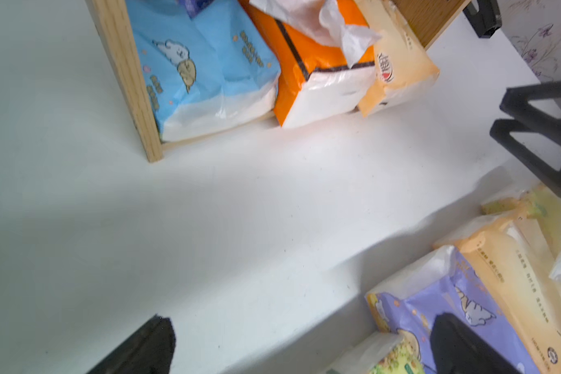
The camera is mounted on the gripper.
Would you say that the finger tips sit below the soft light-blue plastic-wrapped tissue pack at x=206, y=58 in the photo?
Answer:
yes
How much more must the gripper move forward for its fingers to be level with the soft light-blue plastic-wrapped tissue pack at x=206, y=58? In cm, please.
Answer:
16 centimeters
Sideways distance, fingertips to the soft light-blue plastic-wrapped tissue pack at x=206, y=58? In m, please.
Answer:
left 0.07 meters
